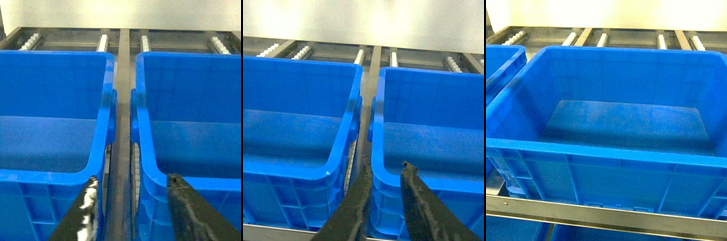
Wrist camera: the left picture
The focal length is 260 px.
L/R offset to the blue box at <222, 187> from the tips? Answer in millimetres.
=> right by 95 millimetres
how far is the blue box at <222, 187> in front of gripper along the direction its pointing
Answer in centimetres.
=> 10.3 centimetres
